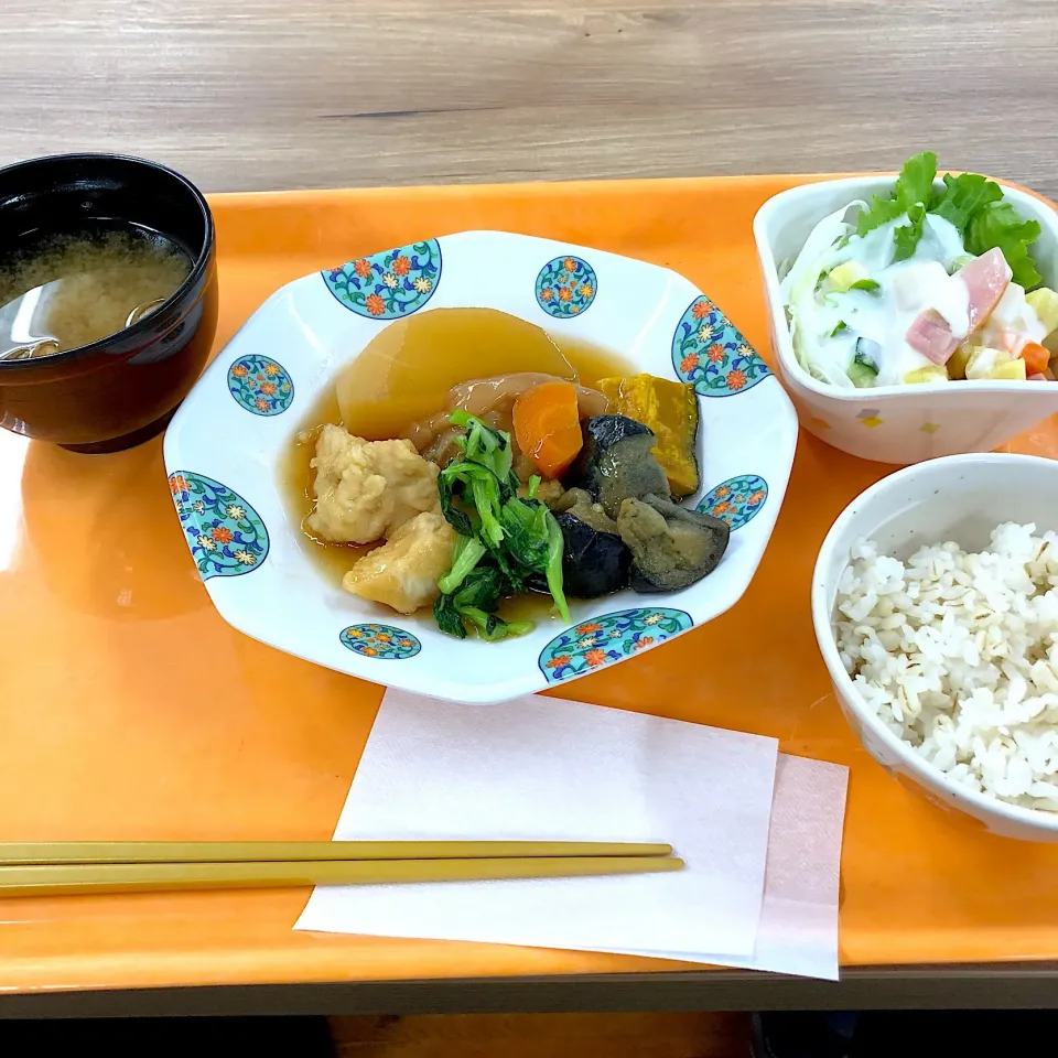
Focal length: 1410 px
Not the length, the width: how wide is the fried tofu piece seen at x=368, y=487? about 0.044 m
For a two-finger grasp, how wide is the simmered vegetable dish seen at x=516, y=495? about 0.141 m
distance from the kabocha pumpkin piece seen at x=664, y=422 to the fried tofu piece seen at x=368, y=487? about 0.110 m
